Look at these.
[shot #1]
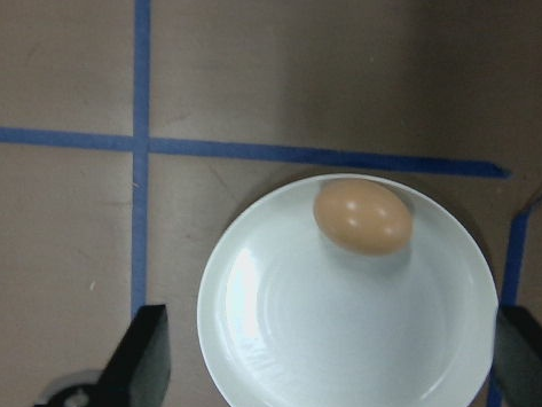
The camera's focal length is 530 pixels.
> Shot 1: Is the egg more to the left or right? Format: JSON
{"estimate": "right"}
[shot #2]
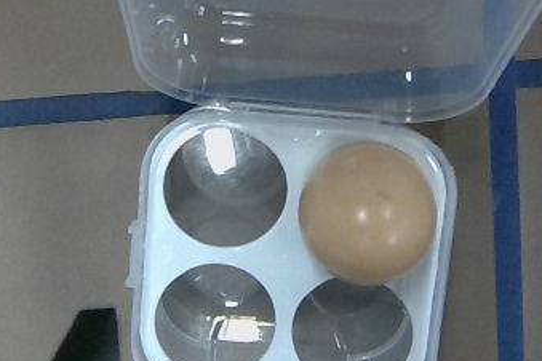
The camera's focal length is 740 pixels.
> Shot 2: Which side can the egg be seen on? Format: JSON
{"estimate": "right"}
